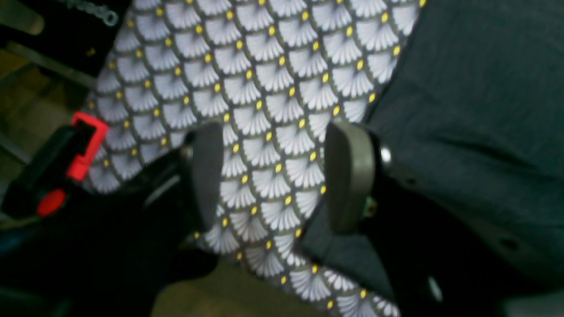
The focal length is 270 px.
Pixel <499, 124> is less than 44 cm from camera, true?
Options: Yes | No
Yes
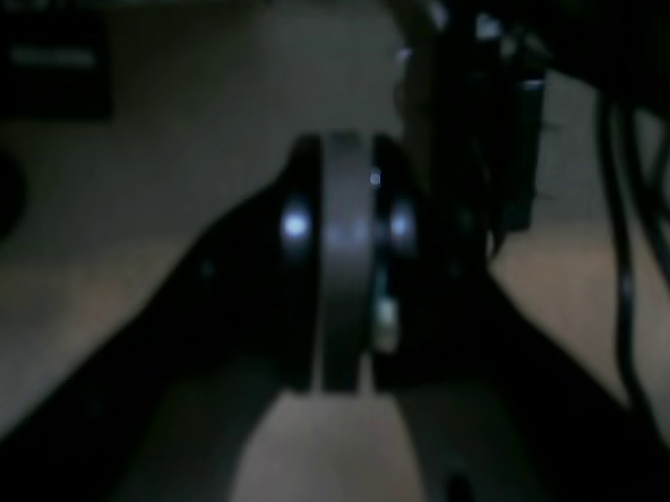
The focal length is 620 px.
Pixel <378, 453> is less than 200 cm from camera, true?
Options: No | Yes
Yes
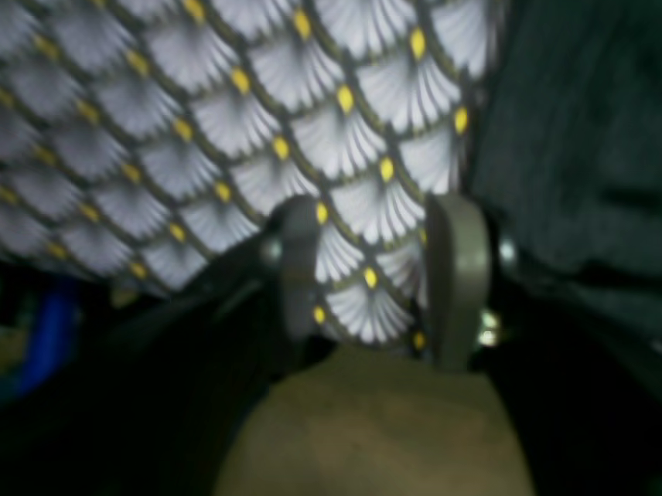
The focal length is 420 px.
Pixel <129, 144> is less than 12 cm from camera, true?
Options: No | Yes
No
